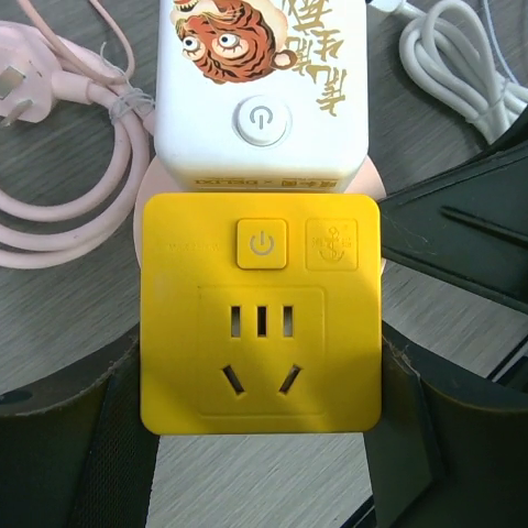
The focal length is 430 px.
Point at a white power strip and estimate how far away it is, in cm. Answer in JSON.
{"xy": [262, 109], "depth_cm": 10.6}
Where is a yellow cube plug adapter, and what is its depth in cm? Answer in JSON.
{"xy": [262, 281], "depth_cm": 10.5}
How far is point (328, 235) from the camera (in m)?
0.107
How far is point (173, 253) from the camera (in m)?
0.104
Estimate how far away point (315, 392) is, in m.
0.104
